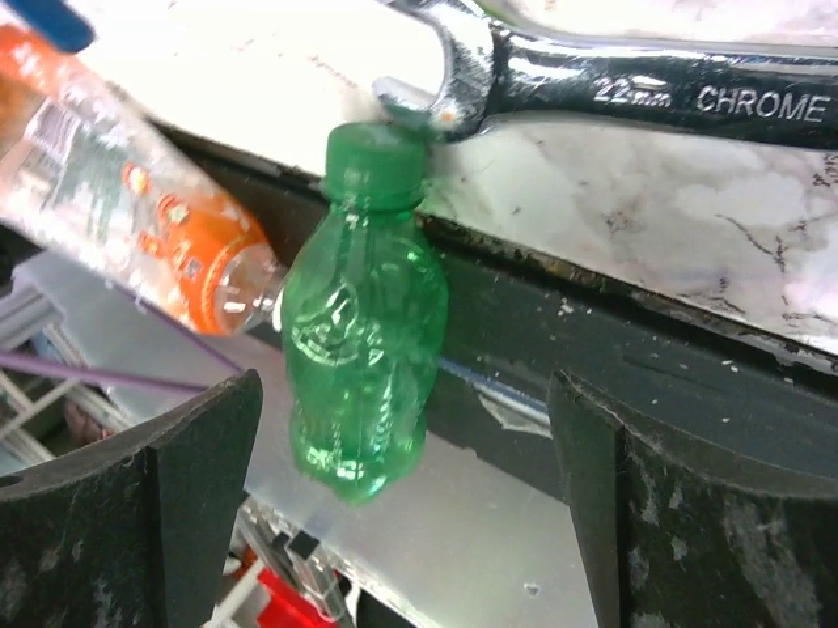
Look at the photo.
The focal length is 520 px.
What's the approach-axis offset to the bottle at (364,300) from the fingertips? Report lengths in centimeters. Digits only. 2.9
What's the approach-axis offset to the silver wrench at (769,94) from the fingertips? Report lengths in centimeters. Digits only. 1.8
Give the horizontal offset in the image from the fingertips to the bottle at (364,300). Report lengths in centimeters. left 1.3
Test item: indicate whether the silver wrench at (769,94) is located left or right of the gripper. right
